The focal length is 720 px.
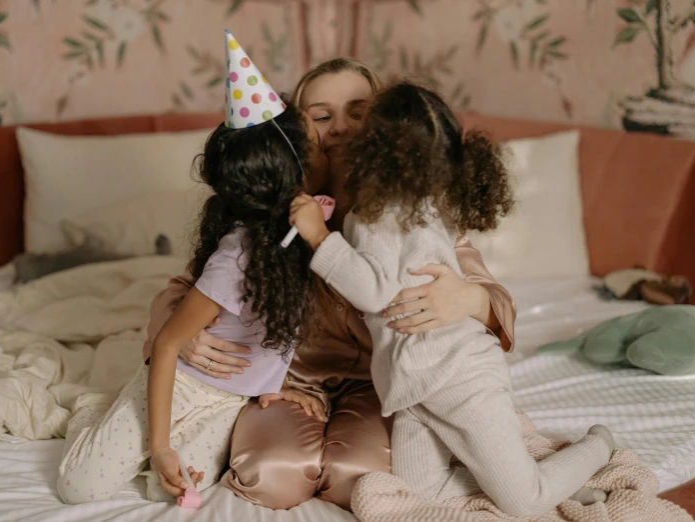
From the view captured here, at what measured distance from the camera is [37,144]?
2057 millimetres

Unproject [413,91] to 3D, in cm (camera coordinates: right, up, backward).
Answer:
(9, 24, -102)

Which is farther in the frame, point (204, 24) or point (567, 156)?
point (204, 24)

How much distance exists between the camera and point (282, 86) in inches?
108

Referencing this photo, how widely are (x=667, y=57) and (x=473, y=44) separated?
687mm

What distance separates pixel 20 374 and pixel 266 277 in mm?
647

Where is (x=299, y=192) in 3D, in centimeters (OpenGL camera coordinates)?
(-7, 10, -109)

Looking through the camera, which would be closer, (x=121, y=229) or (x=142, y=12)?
(x=121, y=229)

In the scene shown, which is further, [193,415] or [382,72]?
[382,72]

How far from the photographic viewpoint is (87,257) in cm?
194

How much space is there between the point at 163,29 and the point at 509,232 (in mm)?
1354

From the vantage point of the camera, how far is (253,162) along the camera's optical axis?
106 cm

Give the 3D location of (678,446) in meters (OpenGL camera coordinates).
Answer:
(0.57, -0.32, -1.25)

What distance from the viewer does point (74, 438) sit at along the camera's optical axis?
1.21 m

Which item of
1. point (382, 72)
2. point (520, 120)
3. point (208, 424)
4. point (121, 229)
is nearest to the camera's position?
point (208, 424)

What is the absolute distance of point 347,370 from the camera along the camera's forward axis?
1329mm

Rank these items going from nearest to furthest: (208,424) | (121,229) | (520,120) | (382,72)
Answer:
(208,424) < (121,229) < (520,120) < (382,72)

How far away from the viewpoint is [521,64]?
2.45 m

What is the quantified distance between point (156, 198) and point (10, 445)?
37.1 inches

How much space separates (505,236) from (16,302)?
4.25 ft

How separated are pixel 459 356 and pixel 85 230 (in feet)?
4.30

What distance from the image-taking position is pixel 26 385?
4.49 ft

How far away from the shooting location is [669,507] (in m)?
1.08
